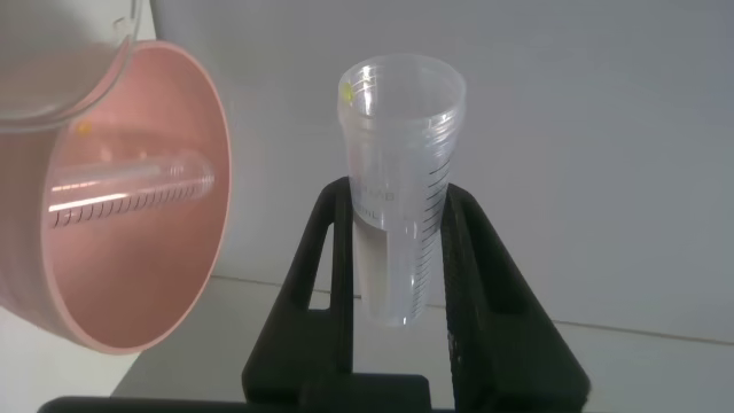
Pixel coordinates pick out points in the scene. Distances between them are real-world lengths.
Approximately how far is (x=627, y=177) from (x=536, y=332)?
0.303 meters

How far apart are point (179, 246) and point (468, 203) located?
0.195 metres

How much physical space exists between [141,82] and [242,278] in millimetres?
249

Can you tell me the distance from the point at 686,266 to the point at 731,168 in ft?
0.347

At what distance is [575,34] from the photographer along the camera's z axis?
0.254m

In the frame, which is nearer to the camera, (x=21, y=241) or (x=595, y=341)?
(x=21, y=241)

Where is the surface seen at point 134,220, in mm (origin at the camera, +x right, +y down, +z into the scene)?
(-141, 6, 226)

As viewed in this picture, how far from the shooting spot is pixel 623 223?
332 mm

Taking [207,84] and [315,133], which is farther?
[315,133]

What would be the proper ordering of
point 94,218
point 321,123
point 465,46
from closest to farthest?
point 94,218
point 465,46
point 321,123

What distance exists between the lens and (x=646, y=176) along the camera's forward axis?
30.6 centimetres

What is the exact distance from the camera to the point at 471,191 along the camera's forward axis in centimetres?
32.2

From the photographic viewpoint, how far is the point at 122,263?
0.213 meters

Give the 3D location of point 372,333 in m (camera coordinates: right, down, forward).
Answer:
(0.009, 0.134, 0.409)

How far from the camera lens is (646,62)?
0.260 meters

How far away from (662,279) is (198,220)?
0.426 metres

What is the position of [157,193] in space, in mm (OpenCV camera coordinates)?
(-122, -10, 218)

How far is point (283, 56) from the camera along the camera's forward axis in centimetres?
27.4

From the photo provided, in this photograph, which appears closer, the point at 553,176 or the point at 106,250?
the point at 106,250

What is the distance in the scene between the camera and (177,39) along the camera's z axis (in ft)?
0.888

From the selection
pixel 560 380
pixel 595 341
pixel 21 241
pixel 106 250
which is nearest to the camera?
pixel 560 380

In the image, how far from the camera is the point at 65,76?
0.427ft

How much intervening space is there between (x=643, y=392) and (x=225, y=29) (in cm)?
53.5
